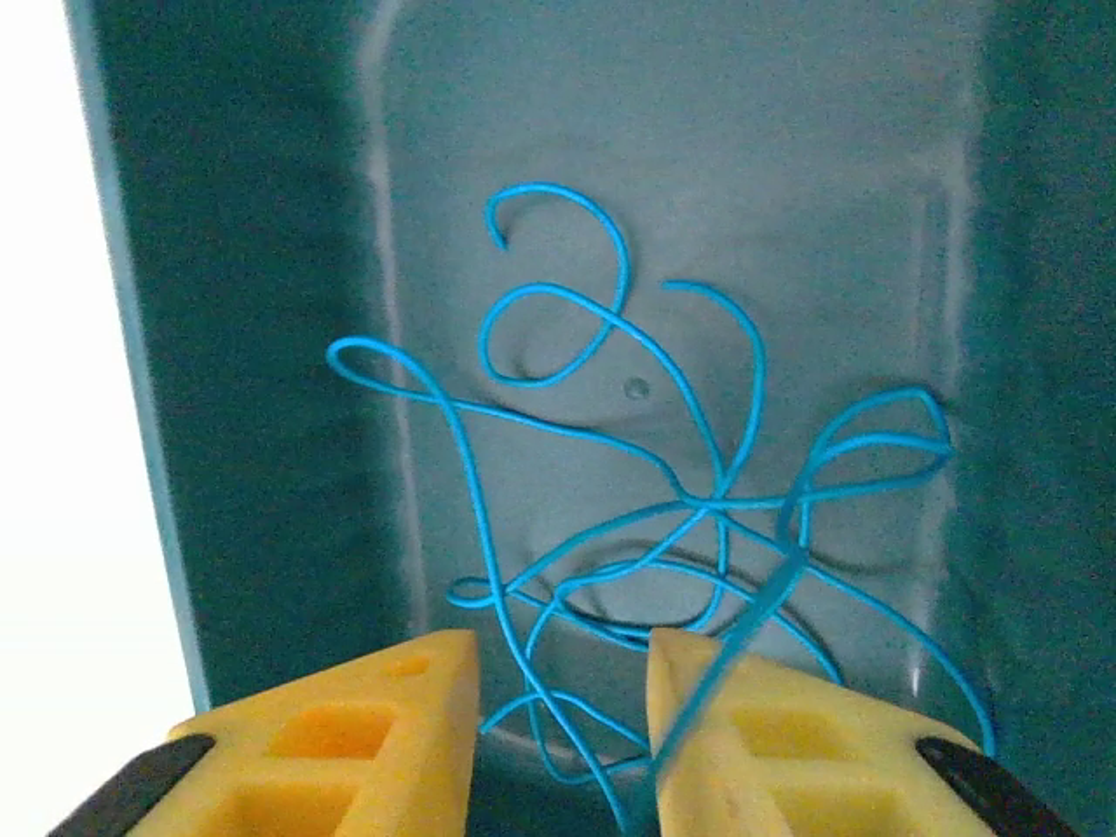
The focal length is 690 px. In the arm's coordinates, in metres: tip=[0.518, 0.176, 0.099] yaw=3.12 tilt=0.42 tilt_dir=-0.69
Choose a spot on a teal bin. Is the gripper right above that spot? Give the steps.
Teal bin: pixel (884, 173)
Where the gripper would land: (664, 502)
Error right in the picture ≈ 0.040 m
Error up in the picture ≈ 0.072 m
Picture right, in the arm's axes = (cos(yaw), sin(yaw)) = (cos(3.12), sin(3.12)) = (-1.000, 0.022)
Picture up, in the arm's axes = (-sin(yaw), cos(yaw)) = (-0.022, -1.000)
Move = error right × picture right + error up × picture up = 0.040 × (-1.000, 0.022) + 0.072 × (-0.022, -1.000) = (-0.042, -0.071) m
Goal = tip + move = (0.518, 0.176) + (-0.042, -0.071) = (0.476, 0.105) m
Length of the move = √((-0.042)² + (-0.071)²) = 0.082 m
Lined up (within 0.02 m)? 0.082 ≥ 0.02, so no
